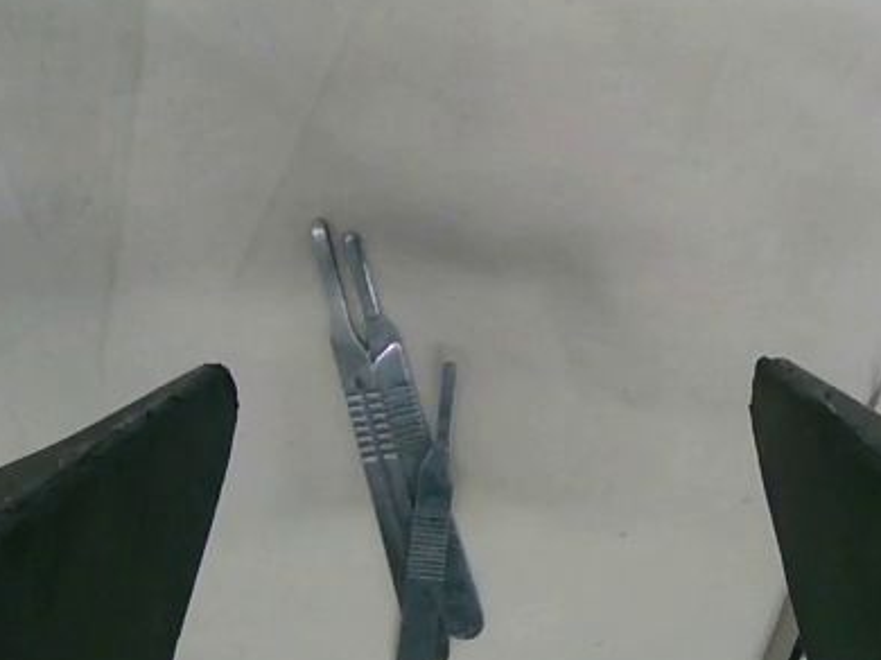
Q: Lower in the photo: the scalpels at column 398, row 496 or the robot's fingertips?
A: the scalpels at column 398, row 496
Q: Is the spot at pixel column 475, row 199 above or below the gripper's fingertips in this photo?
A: above
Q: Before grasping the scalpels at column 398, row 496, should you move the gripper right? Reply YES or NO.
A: NO
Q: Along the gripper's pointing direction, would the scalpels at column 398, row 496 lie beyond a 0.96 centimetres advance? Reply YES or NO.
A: YES
